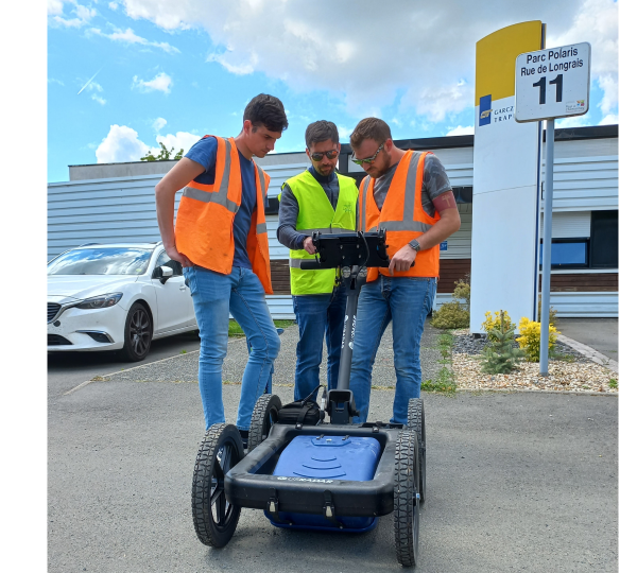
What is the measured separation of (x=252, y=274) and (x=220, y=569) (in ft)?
5.73

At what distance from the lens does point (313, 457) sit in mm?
2303

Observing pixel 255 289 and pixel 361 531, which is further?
pixel 255 289

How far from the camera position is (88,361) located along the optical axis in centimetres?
737

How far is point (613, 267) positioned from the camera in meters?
12.2

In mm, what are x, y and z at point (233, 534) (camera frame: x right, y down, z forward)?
(-381, 1106, 2416)

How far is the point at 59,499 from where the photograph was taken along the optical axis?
2.88 m

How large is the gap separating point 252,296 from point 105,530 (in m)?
1.50

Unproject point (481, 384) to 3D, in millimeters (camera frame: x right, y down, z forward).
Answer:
(1652, 995, 5488)

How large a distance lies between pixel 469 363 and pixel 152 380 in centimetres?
373

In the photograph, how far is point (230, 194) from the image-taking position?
10.5 feet

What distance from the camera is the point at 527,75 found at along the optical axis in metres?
5.89

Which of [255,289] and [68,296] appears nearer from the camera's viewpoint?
[255,289]

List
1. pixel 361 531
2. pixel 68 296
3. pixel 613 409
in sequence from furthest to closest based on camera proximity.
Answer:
1. pixel 68 296
2. pixel 613 409
3. pixel 361 531

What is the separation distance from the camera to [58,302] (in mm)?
6652

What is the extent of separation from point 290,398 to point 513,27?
6.41m

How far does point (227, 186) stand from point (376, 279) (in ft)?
3.41

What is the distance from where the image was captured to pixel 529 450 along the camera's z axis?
3.61 metres

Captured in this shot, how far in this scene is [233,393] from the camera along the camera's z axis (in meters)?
5.45

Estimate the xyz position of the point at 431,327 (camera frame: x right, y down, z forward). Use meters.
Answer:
(2.29, 0.83, 10.97)

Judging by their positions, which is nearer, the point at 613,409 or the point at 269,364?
the point at 269,364

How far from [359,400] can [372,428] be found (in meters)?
0.62

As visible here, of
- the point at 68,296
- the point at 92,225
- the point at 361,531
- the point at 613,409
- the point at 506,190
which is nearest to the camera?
the point at 361,531
